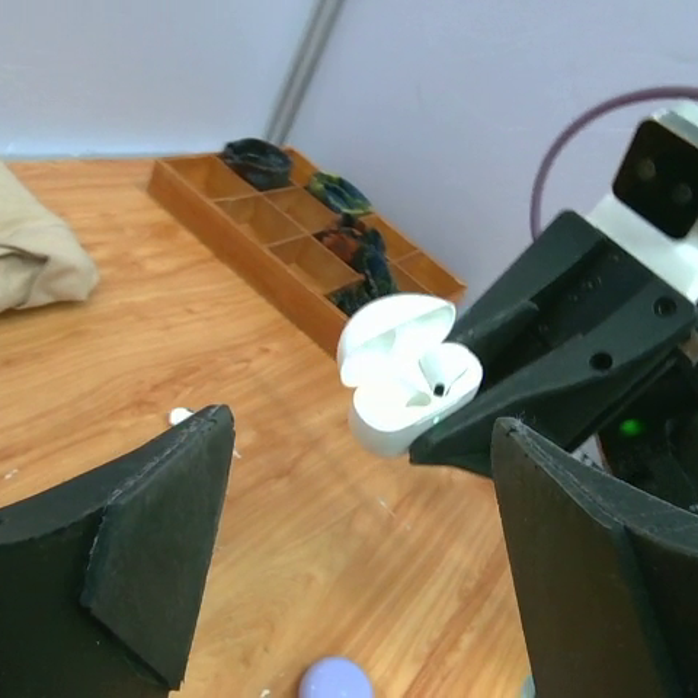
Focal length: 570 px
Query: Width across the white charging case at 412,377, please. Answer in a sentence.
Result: For the white charging case at 412,377, the width is 4.0 centimetres.
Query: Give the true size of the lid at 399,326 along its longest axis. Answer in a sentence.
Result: Taking its longest dimension, the lid at 399,326 measures about 4.2 centimetres.
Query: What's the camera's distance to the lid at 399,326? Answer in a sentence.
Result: The range from the camera to the lid at 399,326 is 18.1 centimetres.
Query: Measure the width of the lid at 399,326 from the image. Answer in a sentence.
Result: The real width of the lid at 399,326 is roughly 2.1 centimetres.
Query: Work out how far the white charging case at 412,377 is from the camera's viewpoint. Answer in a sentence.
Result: Looking through the camera, the white charging case at 412,377 is about 18.4 centimetres away.
